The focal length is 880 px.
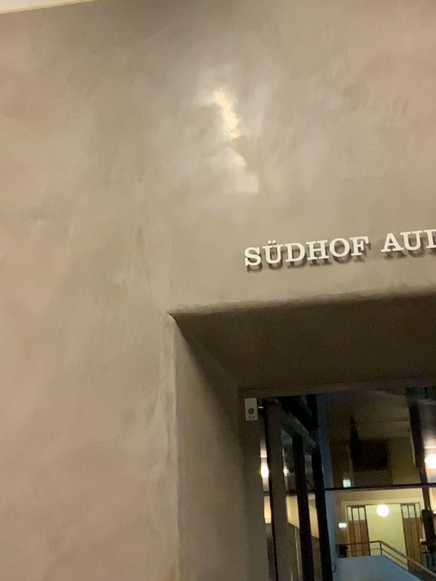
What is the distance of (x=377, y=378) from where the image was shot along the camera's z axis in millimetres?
3671

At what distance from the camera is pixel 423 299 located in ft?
10.5

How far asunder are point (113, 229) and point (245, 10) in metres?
1.11

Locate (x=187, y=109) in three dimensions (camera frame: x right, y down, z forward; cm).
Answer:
(-12, -74, 355)

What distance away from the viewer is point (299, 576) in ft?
12.3

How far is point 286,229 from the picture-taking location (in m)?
3.32

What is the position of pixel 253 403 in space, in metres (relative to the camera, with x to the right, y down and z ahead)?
(0.15, 0.47, 3.74)

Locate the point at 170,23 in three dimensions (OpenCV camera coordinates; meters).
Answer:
(-0.20, -1.15, 3.70)

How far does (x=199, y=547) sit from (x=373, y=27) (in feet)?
6.97

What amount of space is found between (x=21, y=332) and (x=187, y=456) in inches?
30.7

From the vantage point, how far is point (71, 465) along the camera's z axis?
318cm

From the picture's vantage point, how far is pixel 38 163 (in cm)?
359

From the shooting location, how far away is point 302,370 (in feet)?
11.9

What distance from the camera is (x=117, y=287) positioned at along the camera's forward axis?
337 cm

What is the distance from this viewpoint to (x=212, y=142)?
3.49m

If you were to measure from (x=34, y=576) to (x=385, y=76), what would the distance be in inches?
88.8
